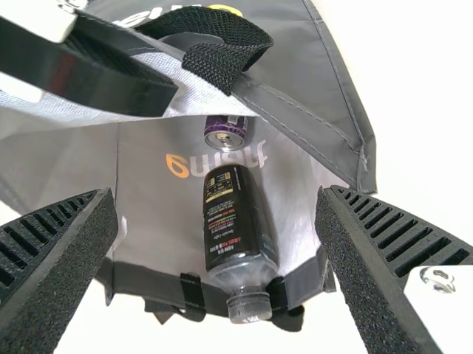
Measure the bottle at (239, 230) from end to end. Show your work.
Real size ~ 16.5 cm
Edge pixels: (235, 164), (245, 322)
Apparent size = sqrt((245 - 235)**2 + (322 - 164)**2) = 158 px
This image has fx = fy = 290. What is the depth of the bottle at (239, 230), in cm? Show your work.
Distance = focal length * real size / apparent size = 290 * 16.5 / 158 = 30.3 cm
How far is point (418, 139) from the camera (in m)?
0.380
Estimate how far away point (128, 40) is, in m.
0.153
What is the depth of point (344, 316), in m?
0.311
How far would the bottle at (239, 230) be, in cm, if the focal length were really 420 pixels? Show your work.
Distance = focal length * real size / apparent size = 420 * 16.5 / 158 = 43.9 cm
